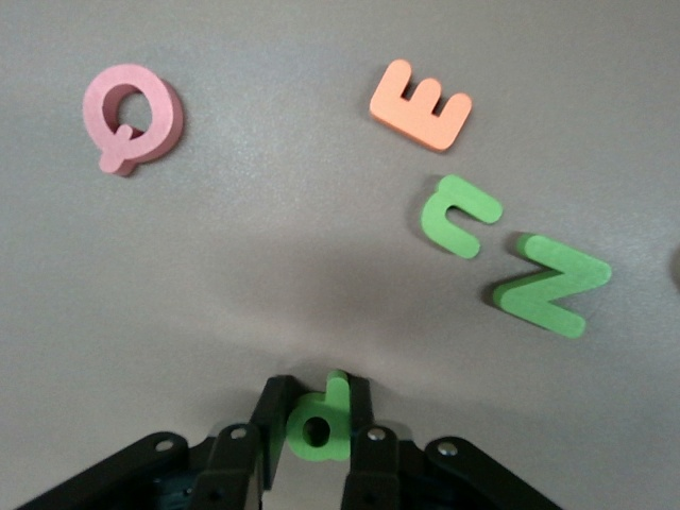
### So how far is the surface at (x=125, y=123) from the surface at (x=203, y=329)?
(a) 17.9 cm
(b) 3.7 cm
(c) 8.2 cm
c

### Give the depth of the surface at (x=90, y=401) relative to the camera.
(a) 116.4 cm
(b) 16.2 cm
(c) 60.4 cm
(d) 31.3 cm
b

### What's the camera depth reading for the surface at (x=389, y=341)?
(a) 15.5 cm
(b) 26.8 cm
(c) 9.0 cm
a

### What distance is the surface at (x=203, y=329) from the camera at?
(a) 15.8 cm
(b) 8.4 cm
a

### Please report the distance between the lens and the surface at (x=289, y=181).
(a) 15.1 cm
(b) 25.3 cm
a

